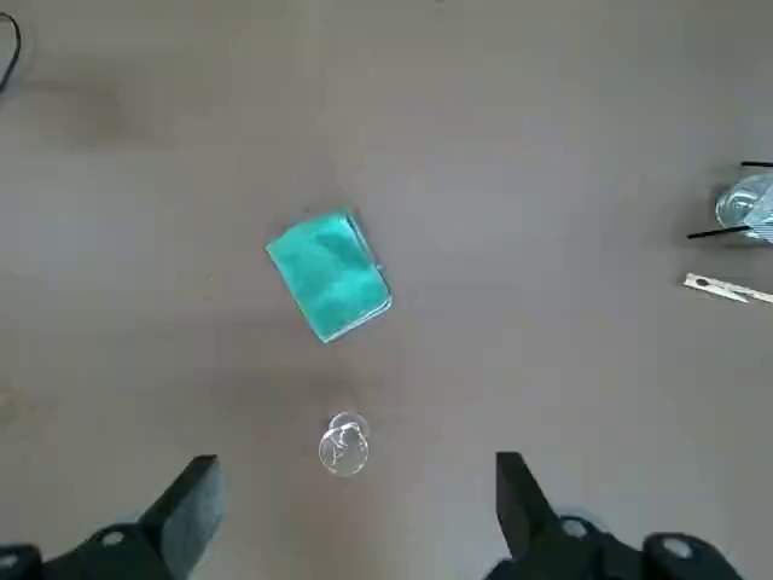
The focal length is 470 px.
> Does the folded green cloth near (330,276) measure less than 0.3 m from side to side? Answer yes or no.
yes
